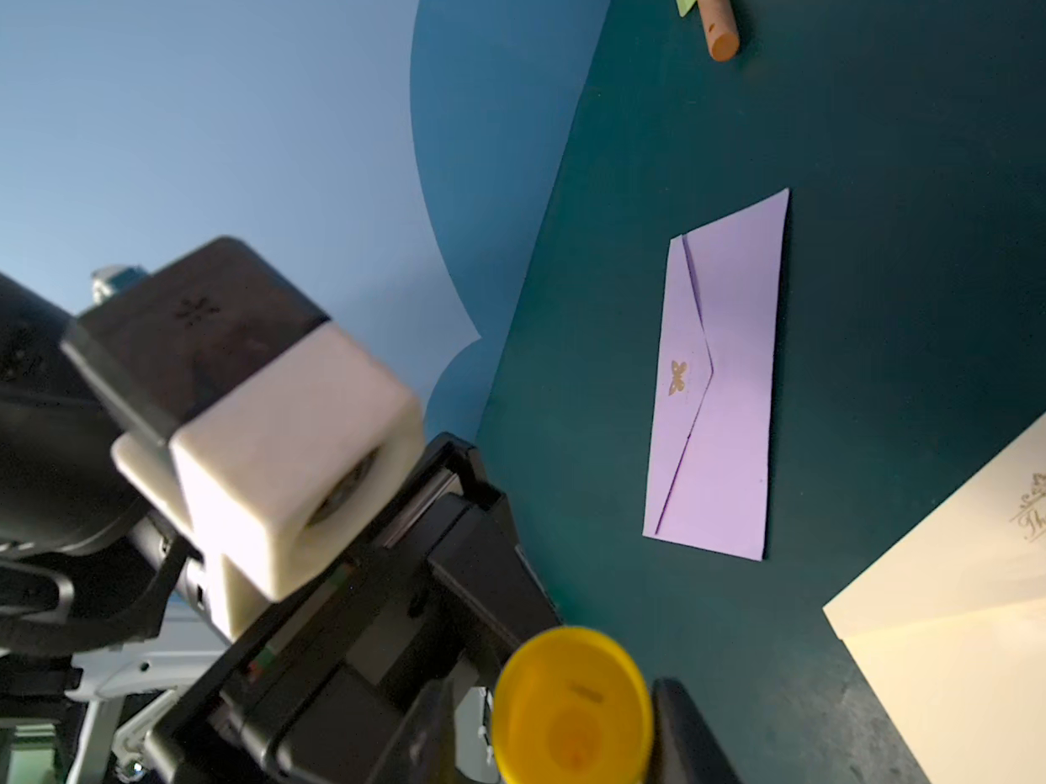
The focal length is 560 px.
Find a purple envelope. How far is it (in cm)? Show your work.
Position in the image: (716, 342)
Opposite edges: (703, 548), (729, 216)
Apparent size = √((729 − 703)² + (548 − 216)²) = 333 px
Actual size ≈ 21.8 cm
Depth = focal length × actual size ÷ apparent size = 560 × 21.8 ÷ 333 = 36.7 cm
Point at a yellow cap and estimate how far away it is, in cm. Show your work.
Position in the image: (570, 732)
Opposite edges: (492, 725), (652, 725)
Apparent size = 652 − 492 = 160 px
Actual size ≈ 2.5 cm
Depth = focal length × actual size ÷ apparent size = 560 × 2.5 ÷ 160 = 8.8 cm
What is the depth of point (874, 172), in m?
0.31
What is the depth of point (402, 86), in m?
0.61
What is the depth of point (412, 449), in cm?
10.4
